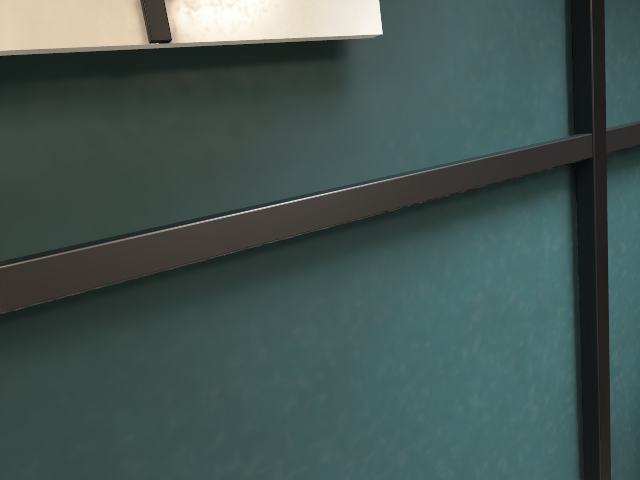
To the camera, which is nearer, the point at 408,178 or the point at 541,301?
the point at 408,178

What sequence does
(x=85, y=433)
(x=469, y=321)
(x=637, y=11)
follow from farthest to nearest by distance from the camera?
1. (x=637, y=11)
2. (x=469, y=321)
3. (x=85, y=433)

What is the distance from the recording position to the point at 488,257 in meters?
2.484

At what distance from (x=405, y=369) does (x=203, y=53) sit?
1.575 meters

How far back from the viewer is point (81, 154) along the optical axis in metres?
1.490

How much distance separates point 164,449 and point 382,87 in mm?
1599

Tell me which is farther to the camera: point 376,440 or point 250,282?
point 376,440

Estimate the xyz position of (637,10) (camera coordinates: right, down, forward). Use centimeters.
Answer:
(185.3, -134.0, 290.0)

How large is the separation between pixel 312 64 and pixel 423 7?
612 millimetres

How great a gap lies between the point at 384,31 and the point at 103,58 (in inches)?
42.68

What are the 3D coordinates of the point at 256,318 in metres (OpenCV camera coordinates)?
(-0.237, 0.293, 1.857)

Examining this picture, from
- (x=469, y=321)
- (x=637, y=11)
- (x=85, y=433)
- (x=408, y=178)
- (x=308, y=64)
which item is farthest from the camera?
(x=637, y=11)

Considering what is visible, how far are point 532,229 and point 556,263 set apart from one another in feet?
1.012

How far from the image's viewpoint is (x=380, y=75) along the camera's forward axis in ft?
6.616

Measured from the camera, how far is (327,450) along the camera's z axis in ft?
6.902

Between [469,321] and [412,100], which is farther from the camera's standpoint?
[469,321]

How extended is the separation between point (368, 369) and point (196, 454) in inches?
30.88

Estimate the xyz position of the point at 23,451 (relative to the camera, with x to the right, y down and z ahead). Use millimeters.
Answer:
(-898, 640, 1504)

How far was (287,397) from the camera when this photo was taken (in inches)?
77.52

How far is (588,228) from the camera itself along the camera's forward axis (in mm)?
2713

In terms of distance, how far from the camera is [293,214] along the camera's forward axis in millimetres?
1727

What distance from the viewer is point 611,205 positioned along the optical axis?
300.1cm

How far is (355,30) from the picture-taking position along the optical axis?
67.79 inches
